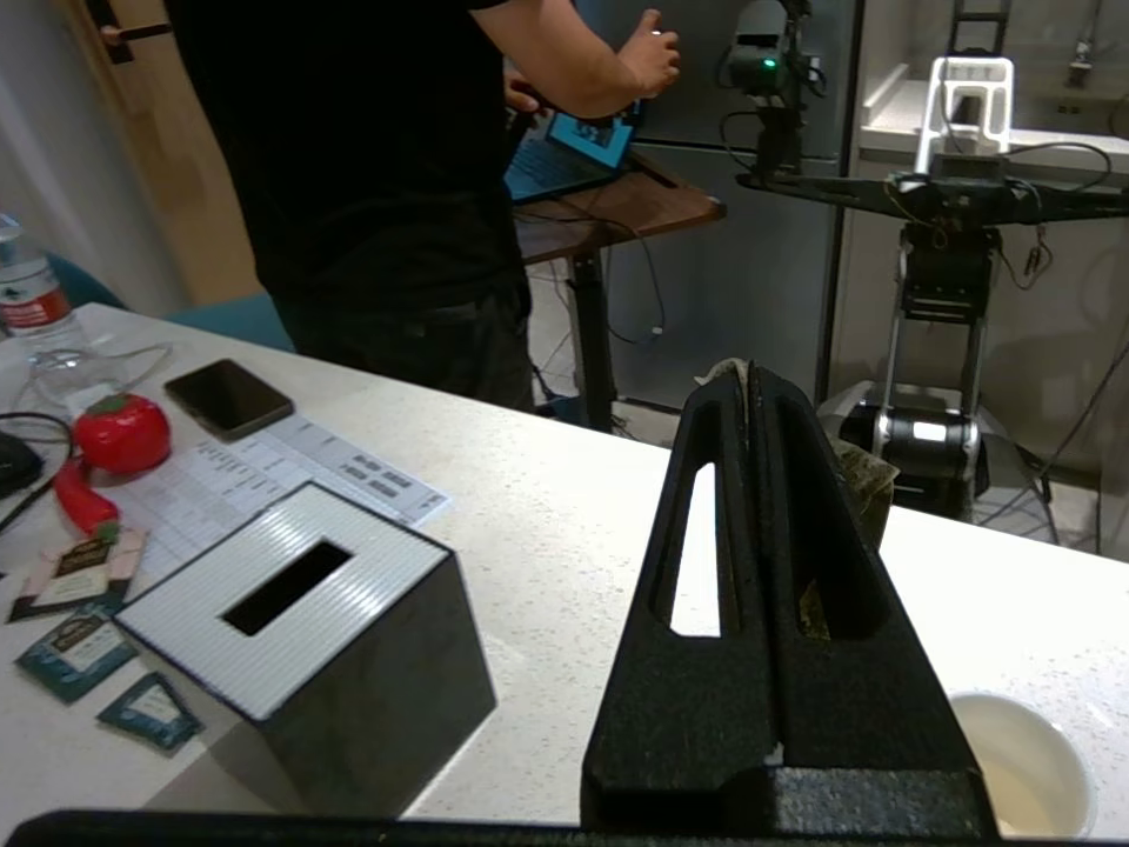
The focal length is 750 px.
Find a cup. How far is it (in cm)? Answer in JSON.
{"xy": [1039, 780], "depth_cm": 39.2}
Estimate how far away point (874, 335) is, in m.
1.776
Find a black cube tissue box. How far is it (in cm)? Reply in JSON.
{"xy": [307, 633], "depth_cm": 40.1}
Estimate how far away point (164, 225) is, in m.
2.386
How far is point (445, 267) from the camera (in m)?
0.954
